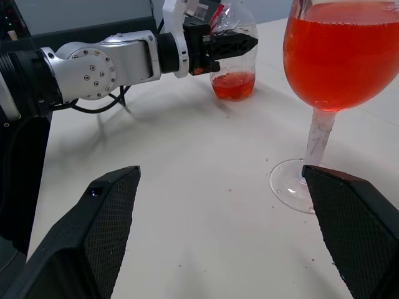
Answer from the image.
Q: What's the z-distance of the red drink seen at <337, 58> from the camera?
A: About 138 millimetres
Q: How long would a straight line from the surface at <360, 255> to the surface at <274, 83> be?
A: About 380 millimetres
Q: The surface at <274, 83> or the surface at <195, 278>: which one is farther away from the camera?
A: The surface at <274, 83>
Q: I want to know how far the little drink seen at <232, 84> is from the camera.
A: About 365 millimetres
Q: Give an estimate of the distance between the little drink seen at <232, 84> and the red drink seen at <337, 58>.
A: About 234 millimetres
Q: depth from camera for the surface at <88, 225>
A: About 62 millimetres
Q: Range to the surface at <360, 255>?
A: About 69 millimetres
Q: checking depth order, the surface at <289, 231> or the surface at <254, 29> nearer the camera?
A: The surface at <289, 231>
